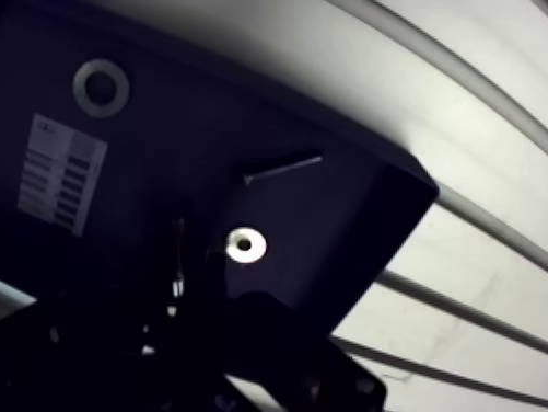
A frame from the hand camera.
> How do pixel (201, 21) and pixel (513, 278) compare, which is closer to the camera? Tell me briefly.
pixel (201, 21)
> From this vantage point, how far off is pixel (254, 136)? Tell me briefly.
6.2 inches from the camera.
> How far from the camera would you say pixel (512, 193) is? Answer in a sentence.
It's roughly 7.0 inches from the lens.
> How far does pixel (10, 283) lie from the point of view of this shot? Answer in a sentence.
It's about 6.4 inches away.
